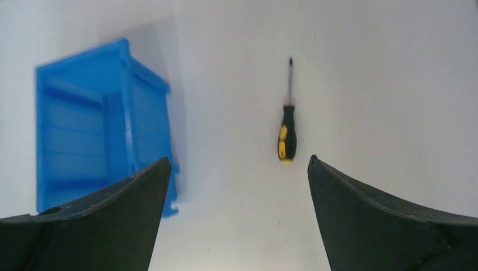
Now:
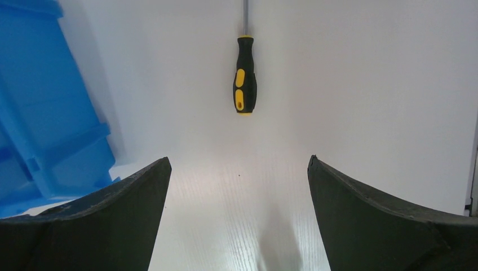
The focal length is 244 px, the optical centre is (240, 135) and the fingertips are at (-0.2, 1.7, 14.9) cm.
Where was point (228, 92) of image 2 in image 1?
[274, 146]
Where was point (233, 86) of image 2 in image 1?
[277, 139]
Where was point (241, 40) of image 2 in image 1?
[285, 108]
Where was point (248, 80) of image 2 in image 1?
[290, 134]
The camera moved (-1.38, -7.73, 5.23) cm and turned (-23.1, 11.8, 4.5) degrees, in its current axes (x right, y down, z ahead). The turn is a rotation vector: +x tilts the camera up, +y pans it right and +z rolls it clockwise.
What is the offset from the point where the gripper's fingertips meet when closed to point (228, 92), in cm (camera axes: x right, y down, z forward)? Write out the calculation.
Match in image 1: (274, 146)
Lens distortion: small
With the camera's turn undone = (274, 146) rotated by (23.1, -11.8, -4.5) degrees = (220, 43)
Disparity in y = 43 - 92 = -49 px
Pixels from centre = 43 - 135 = -92 px
Depth = (focal length * move down - pixels from centre * move ahead) / disparity = (244 * (-7.73) - (-92) * 5.23) / (-49) = (-1886.12 - (-481.16)) / (-49) = -1404.96 / (-49) = 28.7 cm
Right of the camera = (x - centre x) * depth / focal length = (228 - 240) * 28.7 / 244 = -1.4 cm
Down from the camera = (y - centre y) * depth / focal length = (92 - 135) * 28.7 / 244 = -5.1 cm
From the fingertips = (right, down, depth) - fingertips = (-1.4, -5.1, 28.7) - (-0.2, 1.7, 14.9) = (-1.2, -6.8, 13.8) cm
Between the fingers? no
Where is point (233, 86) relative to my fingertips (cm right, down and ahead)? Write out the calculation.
Match in image 1: (277, 139)
Lens distortion: small
With the camera's turn undone = (277, 139) rotated by (23.1, -11.8, -4.5) degrees = (223, 35)
Disparity in y = 35 - 86 = -51 px
Pixels from centre = 35 - 135 = -100 px
Depth = (focal length * move down - pixels from centre * move ahead) / disparity = (244 * (-7.73) - (-100) * 5.23) / (-51) = (-1886.12 - (-523)) / (-51) = -1363.12 / (-51) = 26.7 cm
Right of the camera = (x - centre x) * depth / focal length = (233 - 240) * 26.7 / 244 = -0.8 cm
Down from the camera = (y - centre y) * depth / focal length = (86 - 135) * 26.7 / 244 = -5.4 cm
From the fingertips = (right, down, depth) - fingertips = (-0.8, -5.4, 26.7) - (-0.2, 1.7, 14.9) = (-0.6, -7.1, 11.8) cm
Between the fingers? no
